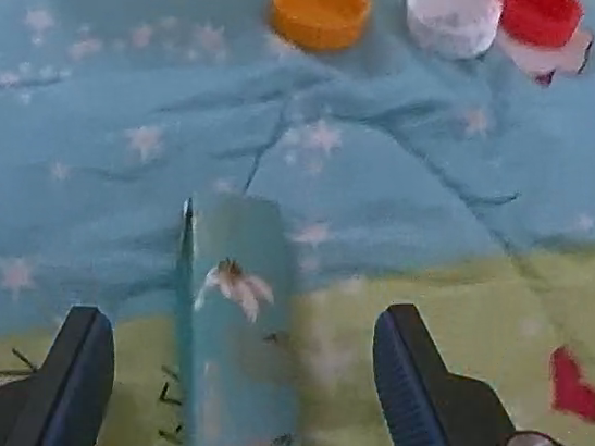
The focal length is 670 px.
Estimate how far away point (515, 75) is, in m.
0.198
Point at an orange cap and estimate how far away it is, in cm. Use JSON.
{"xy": [321, 7], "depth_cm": 20.5}
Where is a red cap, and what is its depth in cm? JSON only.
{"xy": [538, 10], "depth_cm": 21.7}
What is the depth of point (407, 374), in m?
0.097
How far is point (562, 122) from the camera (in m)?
0.186
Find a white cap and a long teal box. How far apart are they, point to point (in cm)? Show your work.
White cap: pixel (455, 14), depth ≈ 20.4 cm
Long teal box: pixel (245, 384), depth ≈ 11.9 cm
Offset across the image ≈ 10.9 cm
Depth offset = 20.4 - 11.9 = 8.5 cm
Distance = √(offset across the image² + depth offset²) = √(10.9² + 8.5²) = 13.8 cm
